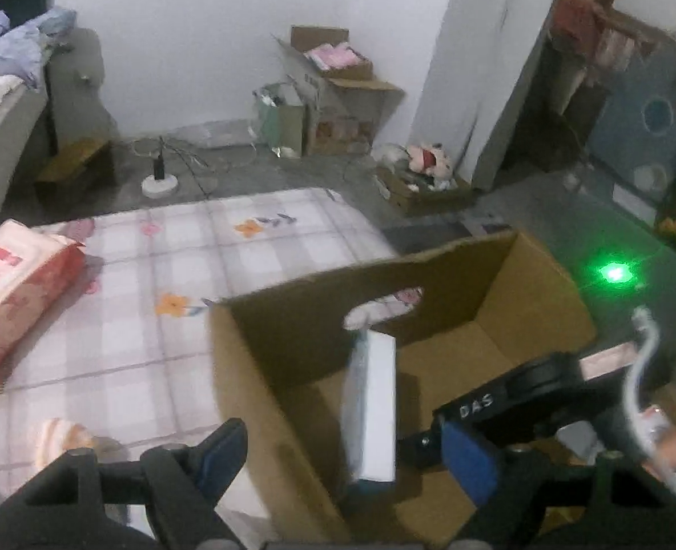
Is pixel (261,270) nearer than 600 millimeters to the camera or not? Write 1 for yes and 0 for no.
1
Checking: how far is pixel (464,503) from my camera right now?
275 millimeters.
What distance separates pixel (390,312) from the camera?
354 millimeters.
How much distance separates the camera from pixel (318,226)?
504 millimeters.
